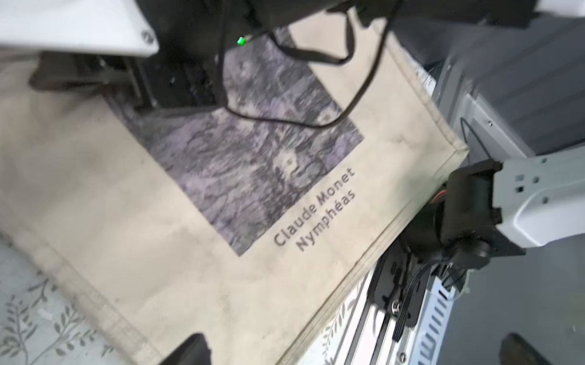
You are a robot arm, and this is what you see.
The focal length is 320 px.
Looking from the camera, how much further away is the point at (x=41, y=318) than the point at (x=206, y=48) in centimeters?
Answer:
9.0 cm.
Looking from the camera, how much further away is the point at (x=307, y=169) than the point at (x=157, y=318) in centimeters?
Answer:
7.8 cm.
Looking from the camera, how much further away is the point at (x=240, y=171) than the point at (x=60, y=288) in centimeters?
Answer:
6.5 cm.
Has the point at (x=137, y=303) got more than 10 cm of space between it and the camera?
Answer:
Yes.
